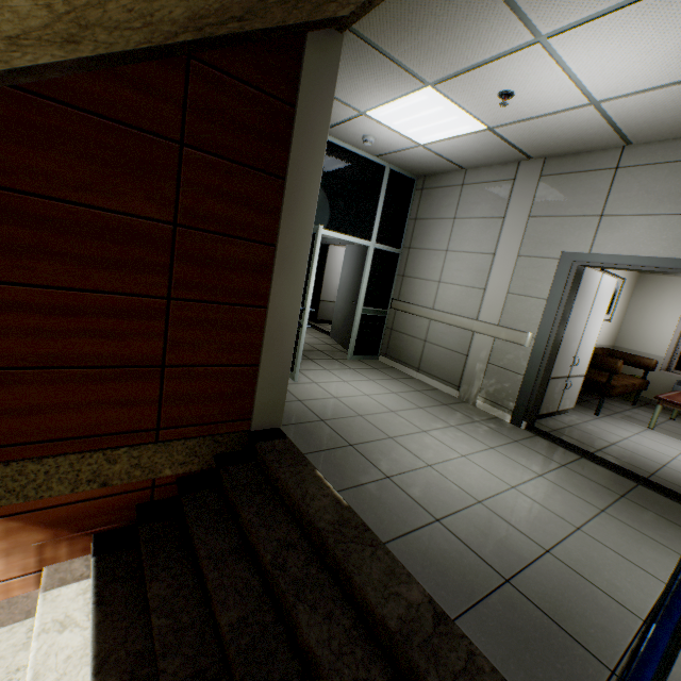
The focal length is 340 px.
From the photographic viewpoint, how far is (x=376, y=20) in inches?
96.7

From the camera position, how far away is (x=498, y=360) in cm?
459

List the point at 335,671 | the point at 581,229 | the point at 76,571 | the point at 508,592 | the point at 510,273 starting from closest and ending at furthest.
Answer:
the point at 335,671
the point at 508,592
the point at 76,571
the point at 581,229
the point at 510,273

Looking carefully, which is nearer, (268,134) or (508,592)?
(508,592)

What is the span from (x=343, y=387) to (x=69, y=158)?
3.49m

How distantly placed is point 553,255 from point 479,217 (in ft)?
4.05

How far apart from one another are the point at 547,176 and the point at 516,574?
4.29 metres

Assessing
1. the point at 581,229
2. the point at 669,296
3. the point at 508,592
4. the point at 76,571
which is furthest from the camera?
the point at 669,296

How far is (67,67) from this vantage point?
1.72m

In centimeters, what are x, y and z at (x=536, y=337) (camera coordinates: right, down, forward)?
(241, -3, 418)

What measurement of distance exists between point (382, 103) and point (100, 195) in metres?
2.98

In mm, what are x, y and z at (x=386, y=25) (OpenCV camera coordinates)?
(337, -2295, 2477)

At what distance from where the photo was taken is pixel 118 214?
2.10m

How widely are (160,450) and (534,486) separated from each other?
3124 mm

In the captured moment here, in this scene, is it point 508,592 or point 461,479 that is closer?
point 508,592

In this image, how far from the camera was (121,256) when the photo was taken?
7.11ft

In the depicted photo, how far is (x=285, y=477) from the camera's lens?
246 centimetres

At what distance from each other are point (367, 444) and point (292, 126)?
2708 mm

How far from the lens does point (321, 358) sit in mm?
5855

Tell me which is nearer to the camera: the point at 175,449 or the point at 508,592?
the point at 508,592

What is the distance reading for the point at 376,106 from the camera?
12.2 ft

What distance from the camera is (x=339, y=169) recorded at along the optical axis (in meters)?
5.01

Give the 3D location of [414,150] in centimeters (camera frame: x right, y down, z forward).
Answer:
(102, -263, 471)
